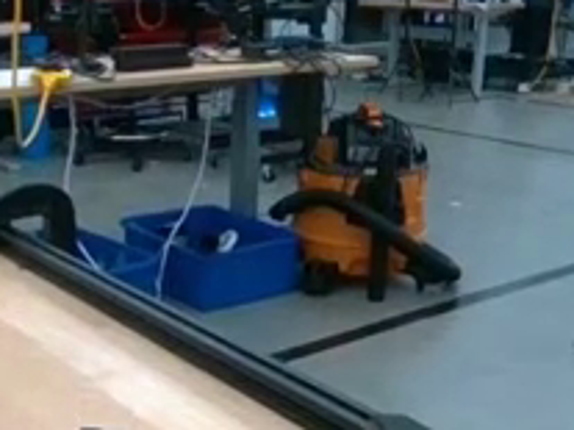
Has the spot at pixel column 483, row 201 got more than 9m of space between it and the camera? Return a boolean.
false
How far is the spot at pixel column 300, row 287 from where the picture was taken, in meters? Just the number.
3.00
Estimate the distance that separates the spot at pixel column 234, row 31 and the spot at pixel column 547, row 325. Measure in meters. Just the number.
1.65
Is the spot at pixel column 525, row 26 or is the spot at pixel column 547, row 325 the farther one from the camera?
spot at pixel column 525, row 26
